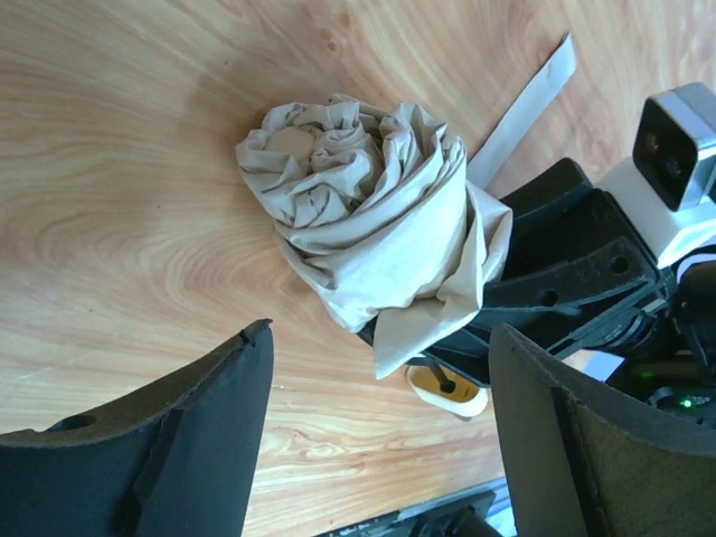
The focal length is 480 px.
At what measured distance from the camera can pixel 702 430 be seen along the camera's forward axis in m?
0.072

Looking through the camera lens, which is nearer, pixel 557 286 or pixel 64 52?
pixel 64 52

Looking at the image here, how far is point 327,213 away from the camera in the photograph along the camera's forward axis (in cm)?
16.0

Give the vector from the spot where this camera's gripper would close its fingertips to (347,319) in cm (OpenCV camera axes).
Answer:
(-1.1, 0.2, 5.0)

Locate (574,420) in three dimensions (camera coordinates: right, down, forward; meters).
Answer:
(0.037, 0.026, 0.081)

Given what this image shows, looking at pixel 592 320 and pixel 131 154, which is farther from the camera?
pixel 592 320

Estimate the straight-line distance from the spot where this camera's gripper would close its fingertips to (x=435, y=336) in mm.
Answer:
51

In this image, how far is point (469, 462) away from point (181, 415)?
1.649ft

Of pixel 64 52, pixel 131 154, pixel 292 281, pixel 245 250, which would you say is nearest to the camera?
pixel 64 52

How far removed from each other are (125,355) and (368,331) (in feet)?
0.313

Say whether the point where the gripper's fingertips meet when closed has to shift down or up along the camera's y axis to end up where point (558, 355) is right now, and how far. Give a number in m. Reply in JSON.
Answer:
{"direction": "down", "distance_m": 0.024}

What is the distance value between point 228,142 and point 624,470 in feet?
0.523

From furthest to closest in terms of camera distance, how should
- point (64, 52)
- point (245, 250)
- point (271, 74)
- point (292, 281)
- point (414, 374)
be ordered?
point (414, 374) > point (292, 281) > point (245, 250) > point (271, 74) > point (64, 52)

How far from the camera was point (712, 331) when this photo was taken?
238mm

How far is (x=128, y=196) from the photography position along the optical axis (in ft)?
0.531

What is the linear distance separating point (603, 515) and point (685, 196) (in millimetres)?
180

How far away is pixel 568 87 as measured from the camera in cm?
33.4

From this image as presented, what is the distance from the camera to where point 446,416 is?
1.390 ft

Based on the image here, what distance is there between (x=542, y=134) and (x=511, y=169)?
0.037m

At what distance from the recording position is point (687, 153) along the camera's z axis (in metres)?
0.190

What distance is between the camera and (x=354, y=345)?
0.282 meters

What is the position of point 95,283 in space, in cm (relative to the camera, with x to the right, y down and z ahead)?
(-8.8, 0.5, 16.6)

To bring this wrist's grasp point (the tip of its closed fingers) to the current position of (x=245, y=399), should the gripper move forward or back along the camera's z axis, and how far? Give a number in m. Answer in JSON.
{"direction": "back", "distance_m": 0.033}

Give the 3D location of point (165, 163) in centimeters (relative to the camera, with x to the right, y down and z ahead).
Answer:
(-6.4, -3.5, 16.6)

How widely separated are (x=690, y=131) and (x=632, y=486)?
18.0cm

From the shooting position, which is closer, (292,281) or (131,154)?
(131,154)

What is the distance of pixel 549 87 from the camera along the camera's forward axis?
316 millimetres
